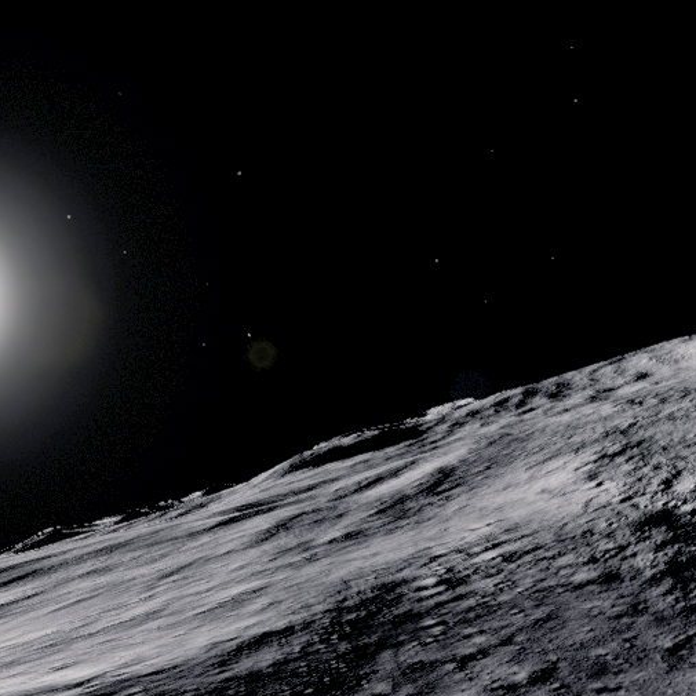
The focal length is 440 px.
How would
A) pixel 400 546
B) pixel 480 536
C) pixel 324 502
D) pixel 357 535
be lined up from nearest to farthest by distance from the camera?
pixel 480 536 → pixel 400 546 → pixel 357 535 → pixel 324 502

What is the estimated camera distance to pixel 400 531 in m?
31.1

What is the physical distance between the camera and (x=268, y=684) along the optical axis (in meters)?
12.5

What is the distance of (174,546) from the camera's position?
5510 centimetres

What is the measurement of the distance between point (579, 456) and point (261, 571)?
2964 centimetres

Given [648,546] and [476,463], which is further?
[476,463]

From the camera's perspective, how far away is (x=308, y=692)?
1174 centimetres

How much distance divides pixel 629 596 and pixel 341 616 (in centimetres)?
1027

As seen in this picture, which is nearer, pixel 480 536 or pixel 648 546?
pixel 648 546

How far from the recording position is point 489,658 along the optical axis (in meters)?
11.8

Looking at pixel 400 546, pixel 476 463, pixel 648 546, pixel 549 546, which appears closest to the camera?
pixel 648 546

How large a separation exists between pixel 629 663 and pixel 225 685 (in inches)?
437

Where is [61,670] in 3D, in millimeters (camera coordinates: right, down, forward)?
(-11342, 12907, 16860)

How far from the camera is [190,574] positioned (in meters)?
33.9

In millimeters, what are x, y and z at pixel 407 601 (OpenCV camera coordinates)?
(2389, 10306, 17108)

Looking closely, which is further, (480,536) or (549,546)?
(480,536)

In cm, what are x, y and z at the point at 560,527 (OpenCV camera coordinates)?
(1100, 945, 2222)

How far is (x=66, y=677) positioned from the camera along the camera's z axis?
1577cm

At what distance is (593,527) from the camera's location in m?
20.8

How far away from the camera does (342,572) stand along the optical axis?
76.6 feet

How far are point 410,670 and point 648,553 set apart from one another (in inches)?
426

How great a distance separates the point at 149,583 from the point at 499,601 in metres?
30.3

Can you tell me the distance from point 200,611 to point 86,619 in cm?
1043
